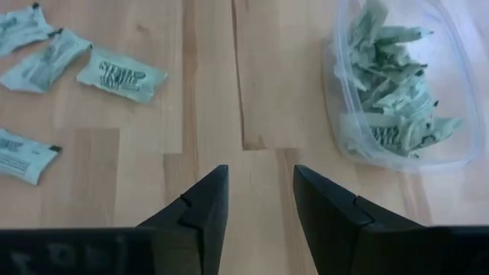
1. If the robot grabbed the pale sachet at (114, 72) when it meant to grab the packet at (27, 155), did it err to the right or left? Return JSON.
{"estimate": "right"}
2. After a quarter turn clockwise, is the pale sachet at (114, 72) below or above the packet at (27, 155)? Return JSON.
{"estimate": "below"}
